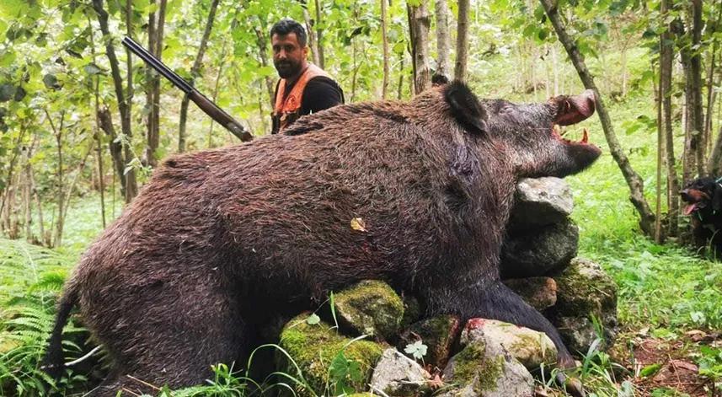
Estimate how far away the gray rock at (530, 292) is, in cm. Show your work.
Edge pixels: (506, 286), (556, 282)
Real span ≈ 32.7 cm
Span in pixels = √((556 - 506)² + (286 - 282)²) = 50 px
Focal length ≈ 550 px
Distance from the camera = focal length × real span / span in pixels = 550 × 32.7 / 50 = 359.7 cm
